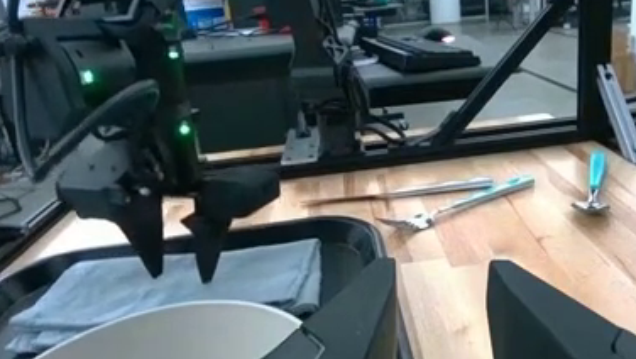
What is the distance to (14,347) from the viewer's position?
451 millimetres

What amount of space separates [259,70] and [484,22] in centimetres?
368.9

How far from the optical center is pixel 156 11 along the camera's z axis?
40.2 centimetres

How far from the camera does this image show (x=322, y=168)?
74.6 centimetres

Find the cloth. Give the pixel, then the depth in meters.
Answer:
(168, 288), 0.494 meters

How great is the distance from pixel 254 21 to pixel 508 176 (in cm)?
96.3

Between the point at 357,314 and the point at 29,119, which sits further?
the point at 29,119

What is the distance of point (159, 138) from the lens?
421 millimetres

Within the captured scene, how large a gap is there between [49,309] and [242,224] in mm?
207

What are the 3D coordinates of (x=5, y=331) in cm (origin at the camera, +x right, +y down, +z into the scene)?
(-25.2, 12.4, 48.2)

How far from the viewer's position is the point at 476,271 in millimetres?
467

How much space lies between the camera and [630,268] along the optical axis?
1.417 feet

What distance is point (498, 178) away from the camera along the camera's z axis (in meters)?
0.643

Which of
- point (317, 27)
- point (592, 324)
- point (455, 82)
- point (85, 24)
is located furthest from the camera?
point (455, 82)

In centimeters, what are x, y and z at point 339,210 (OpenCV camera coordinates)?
(2.7, 3.6, 63.2)

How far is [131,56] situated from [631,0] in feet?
12.832

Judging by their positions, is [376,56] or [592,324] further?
[376,56]

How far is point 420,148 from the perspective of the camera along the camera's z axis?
29.23 inches
